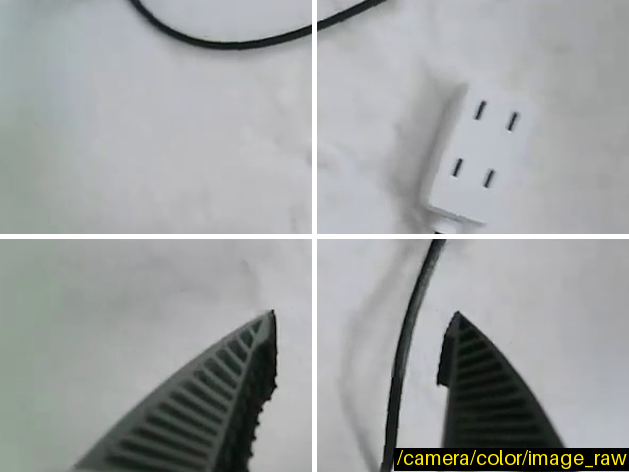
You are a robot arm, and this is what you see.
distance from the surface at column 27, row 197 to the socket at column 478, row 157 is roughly 0.204 m
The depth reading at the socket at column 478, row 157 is 0.194 m.
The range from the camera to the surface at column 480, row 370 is 0.104 m.
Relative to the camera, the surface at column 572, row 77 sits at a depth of 0.193 m.
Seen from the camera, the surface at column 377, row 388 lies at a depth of 0.220 m.
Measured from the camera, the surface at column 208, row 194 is 0.215 m away.
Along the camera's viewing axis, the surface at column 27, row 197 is 0.225 m out.
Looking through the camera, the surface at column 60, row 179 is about 0.222 m away.
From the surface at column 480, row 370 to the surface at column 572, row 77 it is 0.144 m.
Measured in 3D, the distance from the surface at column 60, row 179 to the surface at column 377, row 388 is 0.176 m.
